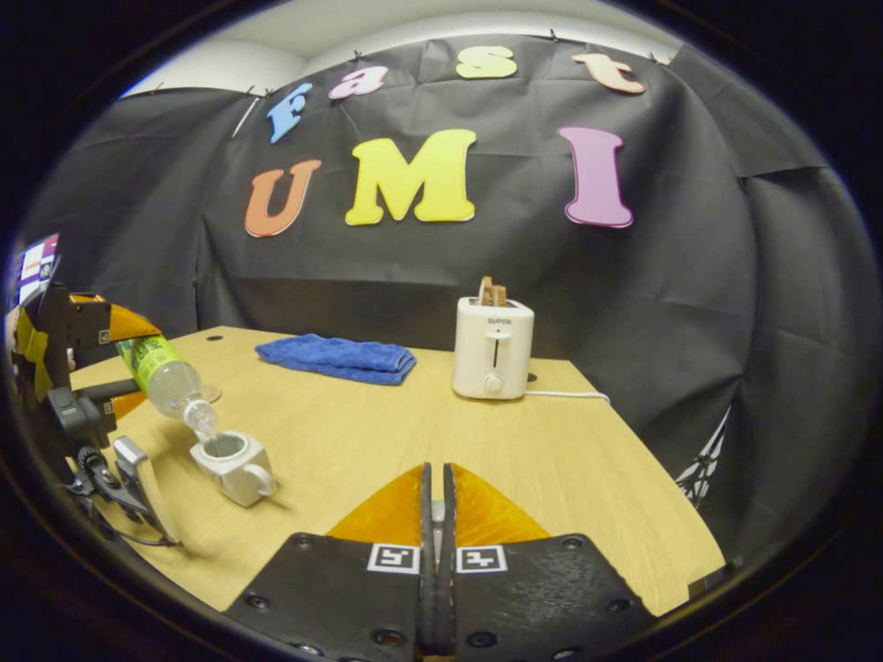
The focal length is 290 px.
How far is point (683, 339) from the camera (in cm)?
54.0
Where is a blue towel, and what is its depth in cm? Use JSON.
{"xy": [363, 361], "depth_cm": 57.1}
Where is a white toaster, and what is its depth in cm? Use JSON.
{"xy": [495, 327], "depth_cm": 45.0}
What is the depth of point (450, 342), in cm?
74.5
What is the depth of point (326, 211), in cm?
73.6
